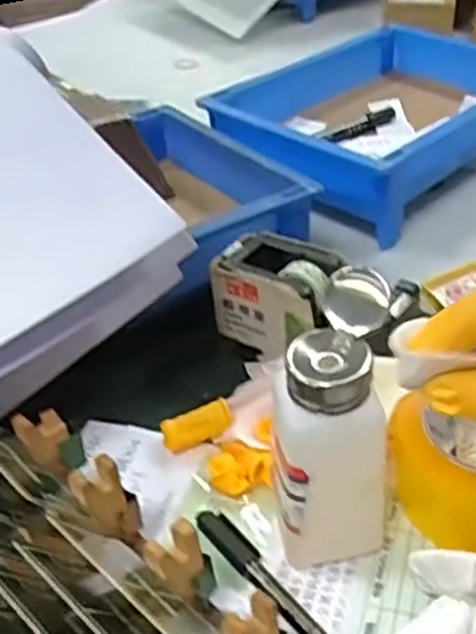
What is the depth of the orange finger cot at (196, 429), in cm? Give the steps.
Endpoints: (163, 440), (232, 412)
Physical span: about 4.6 cm
Span in the image = sqrt((232 - 163)^2 + (440 - 412)^2) = 74 px
Focal length: about 760 px
Depth = focal length * physical span / span in the image = 760 * 4.6 / 74 = 47.2 cm
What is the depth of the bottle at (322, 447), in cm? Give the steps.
Endpoints: (330, 327), (328, 563)
Physical span: about 11.8 cm
Span in the image = sqrt((330 - 328)^2 + (563 - 327)^2) = 236 px
Depth = focal length * physical span / span in the image = 760 * 11.8 / 236 = 38.0 cm
